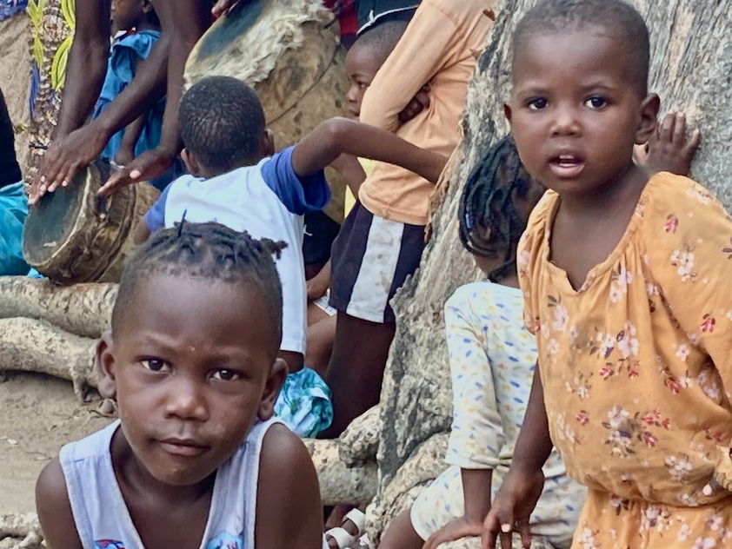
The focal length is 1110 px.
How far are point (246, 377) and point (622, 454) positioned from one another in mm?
624

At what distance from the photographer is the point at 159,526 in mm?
1928

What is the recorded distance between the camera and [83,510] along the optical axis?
189cm

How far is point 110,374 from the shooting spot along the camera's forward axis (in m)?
1.85

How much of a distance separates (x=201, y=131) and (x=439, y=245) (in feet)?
3.25

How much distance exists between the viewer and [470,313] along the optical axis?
230 cm

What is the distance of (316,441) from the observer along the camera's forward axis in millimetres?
3684

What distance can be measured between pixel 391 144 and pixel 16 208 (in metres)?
3.18

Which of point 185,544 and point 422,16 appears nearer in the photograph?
point 185,544

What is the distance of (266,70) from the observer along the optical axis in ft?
16.1

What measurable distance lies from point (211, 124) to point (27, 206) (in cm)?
251

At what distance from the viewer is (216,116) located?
12.1 ft

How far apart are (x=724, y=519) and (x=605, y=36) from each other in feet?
2.63

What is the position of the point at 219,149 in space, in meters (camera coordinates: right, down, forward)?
(-0.49, -0.42, 3.68)

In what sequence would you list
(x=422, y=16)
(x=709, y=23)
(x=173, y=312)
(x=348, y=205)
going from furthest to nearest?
(x=348, y=205)
(x=422, y=16)
(x=709, y=23)
(x=173, y=312)

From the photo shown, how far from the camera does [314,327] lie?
4.36 meters

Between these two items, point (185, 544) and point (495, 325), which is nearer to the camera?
point (185, 544)

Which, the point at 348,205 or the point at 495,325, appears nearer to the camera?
the point at 495,325

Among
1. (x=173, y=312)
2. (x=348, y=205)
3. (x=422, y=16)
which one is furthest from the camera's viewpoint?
(x=348, y=205)

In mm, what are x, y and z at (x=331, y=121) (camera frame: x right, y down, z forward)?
(-104, -464, 3340)

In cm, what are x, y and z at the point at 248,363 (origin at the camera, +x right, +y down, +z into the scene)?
(-19, 14, 174)

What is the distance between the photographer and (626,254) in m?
1.74

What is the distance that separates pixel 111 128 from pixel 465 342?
10.6 ft
